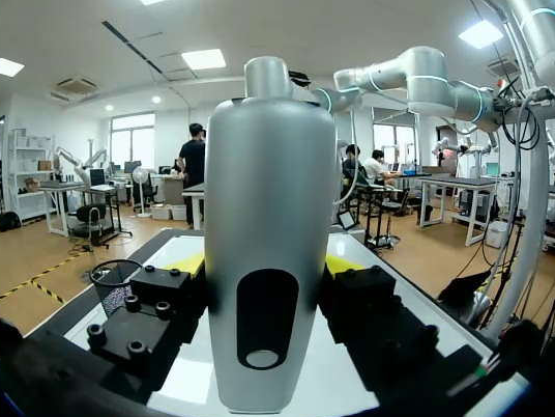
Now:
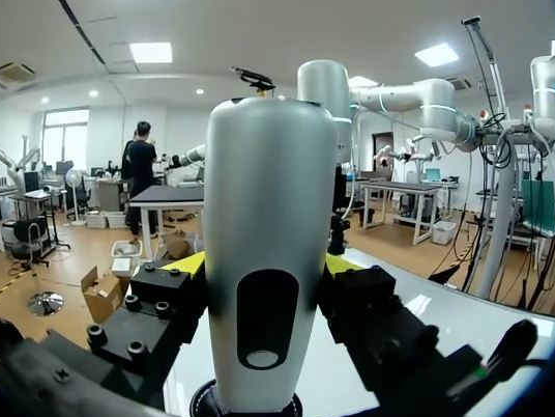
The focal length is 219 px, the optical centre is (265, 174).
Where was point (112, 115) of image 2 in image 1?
[178, 118]
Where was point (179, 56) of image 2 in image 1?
[230, 60]
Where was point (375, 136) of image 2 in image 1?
[439, 129]
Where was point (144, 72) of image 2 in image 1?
[201, 77]
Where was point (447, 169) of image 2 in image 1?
[507, 163]
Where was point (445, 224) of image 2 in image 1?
[500, 224]
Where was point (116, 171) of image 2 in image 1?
[182, 169]
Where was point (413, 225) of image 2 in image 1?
[468, 224]
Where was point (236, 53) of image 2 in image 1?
[285, 53]
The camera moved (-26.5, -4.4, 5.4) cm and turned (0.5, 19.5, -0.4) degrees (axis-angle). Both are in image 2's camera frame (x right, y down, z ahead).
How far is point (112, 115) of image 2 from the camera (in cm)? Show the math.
In image 1: (178, 118)
Lens distortion: too large to triangulate
Depth by eye ≈ 419.0 cm
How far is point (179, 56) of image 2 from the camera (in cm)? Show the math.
In image 1: (230, 60)
Lens distortion: too large to triangulate
Depth by eye ≈ 276.6 cm
